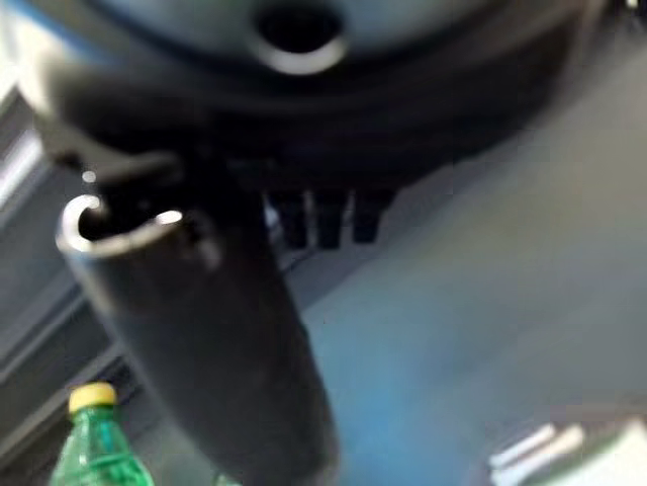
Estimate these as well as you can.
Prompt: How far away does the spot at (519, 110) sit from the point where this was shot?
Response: Its depth is about 51 mm.

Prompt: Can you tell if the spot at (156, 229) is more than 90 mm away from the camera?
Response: No

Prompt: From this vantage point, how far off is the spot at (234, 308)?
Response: Roughly 69 mm from the viewpoint.

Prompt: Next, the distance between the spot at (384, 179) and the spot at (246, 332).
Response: Straight line: 48 mm.

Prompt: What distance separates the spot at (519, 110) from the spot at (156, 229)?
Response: 66 mm or so.

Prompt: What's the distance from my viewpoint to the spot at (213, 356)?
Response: It's roughly 72 mm from the lens.

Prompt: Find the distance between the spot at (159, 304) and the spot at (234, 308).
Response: About 15 mm apart.

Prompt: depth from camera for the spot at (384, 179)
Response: The depth is 63 mm.

